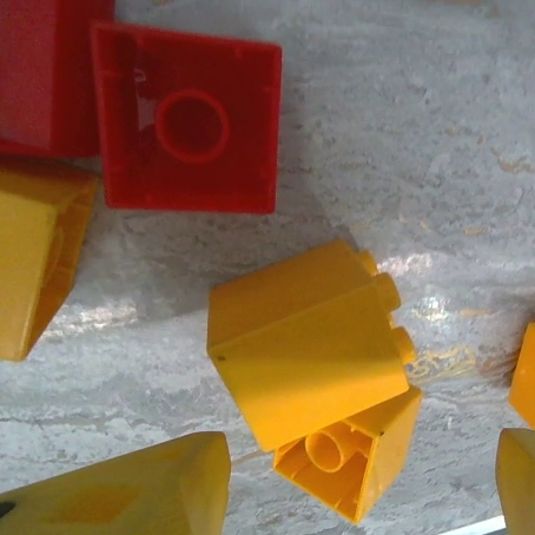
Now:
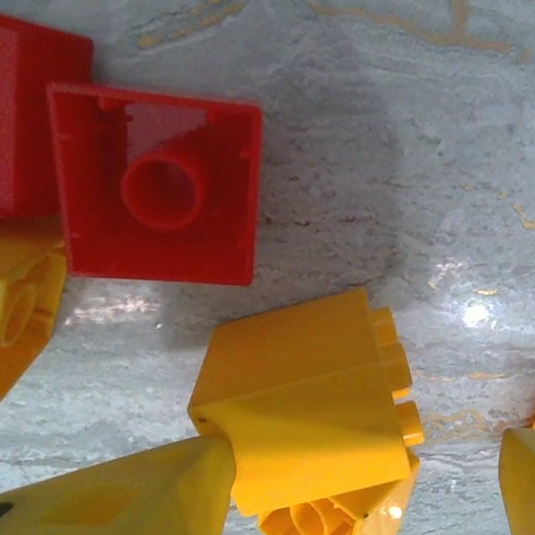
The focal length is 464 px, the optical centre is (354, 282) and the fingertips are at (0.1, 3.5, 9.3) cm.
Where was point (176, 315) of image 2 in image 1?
[191, 263]
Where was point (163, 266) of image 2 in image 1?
[193, 198]
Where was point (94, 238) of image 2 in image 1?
[130, 172]
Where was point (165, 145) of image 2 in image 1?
[195, 84]
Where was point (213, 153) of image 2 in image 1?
[234, 94]
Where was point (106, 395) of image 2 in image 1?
[124, 347]
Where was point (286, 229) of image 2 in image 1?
[292, 175]
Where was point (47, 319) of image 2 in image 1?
[69, 271]
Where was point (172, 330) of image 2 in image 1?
[188, 278]
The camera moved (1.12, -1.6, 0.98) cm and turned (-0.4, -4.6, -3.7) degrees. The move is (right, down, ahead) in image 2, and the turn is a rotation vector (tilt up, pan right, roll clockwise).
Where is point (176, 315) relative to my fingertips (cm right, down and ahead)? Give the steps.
Match in image 1: (191, 263)
Lens distortion: small
Corrected for the turn = (191, 263) rotated by (0.4, 4.6, 3.7) degrees = (233, 251)
Shift in y = 251 − 315 = -64 px
Pixels from centre = 251 − 282 = -31 px
Depth = (focal length × move down − pixels from centre × move ahead) / shift = (464 × (-1.6) − (-31) × 0.98) / (-64) = (-742.4 − (-30.38)) / (-64) = -712.02 / (-64) = 11.1 cm
Right of the camera = (x − centre x) × depth / focal length = (176 − 354) × 11.1 / 464 = -4.3 cm
Down from the camera = (y − centre y) × depth / focal length = (315 − 282) × 11.1 / 464 = 0.8 cm
From the fingertips = (right, down, depth) − fingertips = (-4.3, 0.8, 11.1) − (0.1, 3.5, 9.3) = (-4.4, -2.7, 1.8) cm
Would closing now pinch that exact spot? no
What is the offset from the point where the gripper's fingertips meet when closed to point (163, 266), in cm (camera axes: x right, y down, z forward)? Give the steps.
Match in image 1: (193, 198)
Lens distortion: small
Corrected for the turn = (193, 198) rotated by (0.4, 4.6, 3.7) degrees = (239, 188)
Shift in y = 188 − 266 = -78 px
Pixels from centre = 188 − 282 = -94 px
Depth = (focal length × move down − pixels from centre × move ahead) / shift = (464 × (-1.6) − (-94) × 0.98) / (-78) = (-742.4 − (-92.12)) / (-78) = -650.28 / (-78) = 8.3 cm
Right of the camera = (x − centre x) × depth / focal length = (163 − 354) × 8.3 / 464 = -3.4 cm
Down from the camera = (y − centre y) × depth / focal length = (266 − 282) × 8.3 / 464 = -0.3 cm
From the fingertips = (right, down, depth) − fingertips = (-3.4, -0.3, 8.3) − (0.1, 3.5, 9.3) = (-3.5, -3.8, -1.0) cm
Would closing now pinch that exact spot? no
